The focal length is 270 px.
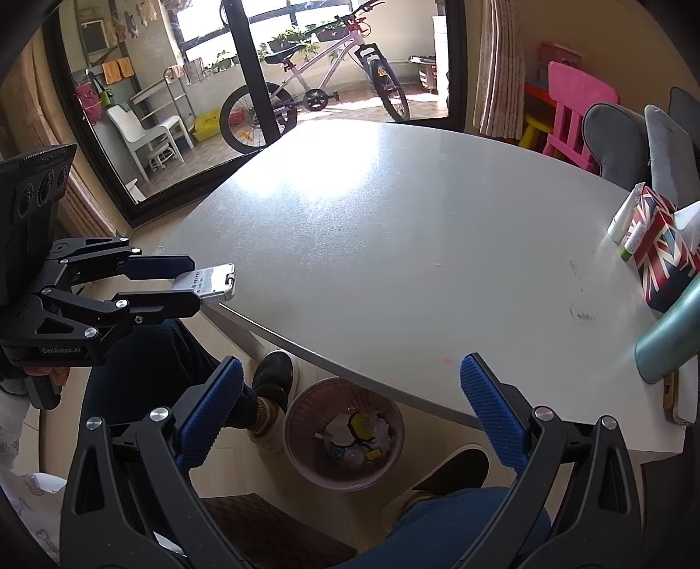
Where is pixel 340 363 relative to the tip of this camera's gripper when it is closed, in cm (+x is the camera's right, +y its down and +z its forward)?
(-1.0, 3.6, 10.8)

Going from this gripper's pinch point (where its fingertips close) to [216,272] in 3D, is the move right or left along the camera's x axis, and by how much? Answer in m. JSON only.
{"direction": "left", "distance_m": 0.090}

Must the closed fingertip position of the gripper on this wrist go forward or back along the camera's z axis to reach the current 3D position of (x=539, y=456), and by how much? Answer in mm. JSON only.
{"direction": "back", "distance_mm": 82}

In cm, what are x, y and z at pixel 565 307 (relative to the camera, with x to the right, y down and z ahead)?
(23.5, 2.7, 22.5)

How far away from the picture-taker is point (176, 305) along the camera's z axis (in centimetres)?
13.1

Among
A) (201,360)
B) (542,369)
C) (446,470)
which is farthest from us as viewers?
(446,470)

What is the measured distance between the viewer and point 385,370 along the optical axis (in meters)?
0.23

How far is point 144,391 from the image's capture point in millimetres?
213

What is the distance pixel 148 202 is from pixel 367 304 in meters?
1.80

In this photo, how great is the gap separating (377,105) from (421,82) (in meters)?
0.70

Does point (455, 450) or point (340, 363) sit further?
point (455, 450)

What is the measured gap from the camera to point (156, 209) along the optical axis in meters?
1.38

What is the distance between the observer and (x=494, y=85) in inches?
35.36

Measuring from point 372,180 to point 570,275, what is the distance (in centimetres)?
31.7

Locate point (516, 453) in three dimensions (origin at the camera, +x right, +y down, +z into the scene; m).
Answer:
(0.053, 0.054, 0.061)

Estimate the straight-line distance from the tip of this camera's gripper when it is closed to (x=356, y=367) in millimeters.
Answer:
109

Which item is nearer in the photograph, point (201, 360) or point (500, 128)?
point (201, 360)

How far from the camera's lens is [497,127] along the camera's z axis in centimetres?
108.5

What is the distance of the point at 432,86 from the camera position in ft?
6.36

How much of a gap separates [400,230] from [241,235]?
22.8cm

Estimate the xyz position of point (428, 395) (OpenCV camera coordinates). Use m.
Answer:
(0.066, 0.094, 0.206)

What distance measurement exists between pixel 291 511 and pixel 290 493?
0.171 ft

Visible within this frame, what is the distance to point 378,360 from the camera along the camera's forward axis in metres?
0.23

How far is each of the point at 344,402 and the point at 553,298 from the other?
0.47 m

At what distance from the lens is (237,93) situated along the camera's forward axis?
120.0 centimetres

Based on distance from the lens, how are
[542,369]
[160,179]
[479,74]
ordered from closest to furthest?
1. [542,369]
2. [479,74]
3. [160,179]

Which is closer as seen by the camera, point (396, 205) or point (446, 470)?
point (396, 205)
